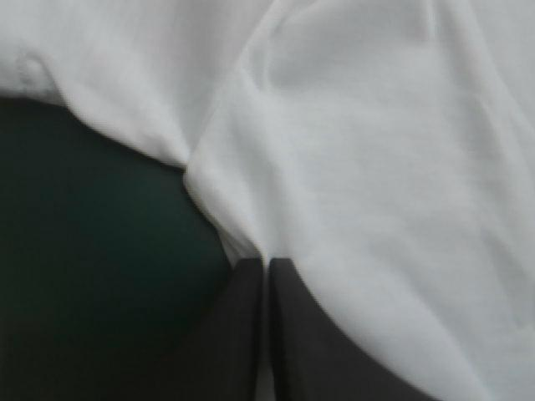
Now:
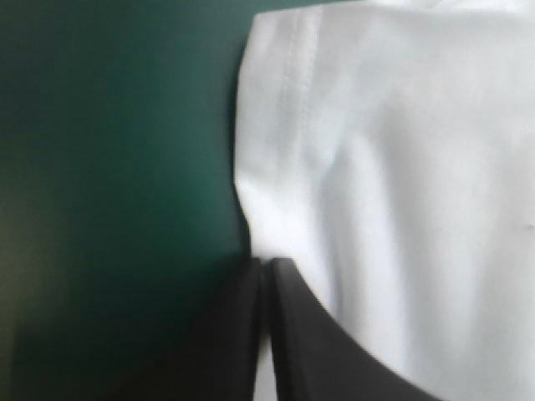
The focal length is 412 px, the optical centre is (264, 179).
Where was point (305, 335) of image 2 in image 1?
on the gripper
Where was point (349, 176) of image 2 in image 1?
out of view
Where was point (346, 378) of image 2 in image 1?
on the gripper
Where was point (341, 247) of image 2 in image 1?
out of view
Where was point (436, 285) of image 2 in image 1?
out of view
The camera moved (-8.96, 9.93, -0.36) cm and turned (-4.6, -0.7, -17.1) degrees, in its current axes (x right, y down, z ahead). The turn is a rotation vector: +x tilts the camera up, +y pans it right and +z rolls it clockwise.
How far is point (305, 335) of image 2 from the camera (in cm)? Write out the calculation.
Same point in image 1: it moves with the camera, so can't triangulate
Estimated depth ≈ 7.8 cm
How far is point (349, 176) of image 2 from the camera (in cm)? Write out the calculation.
Same point in image 1: out of view, so can't triangulate
Estimated depth ≈ 12.6 cm
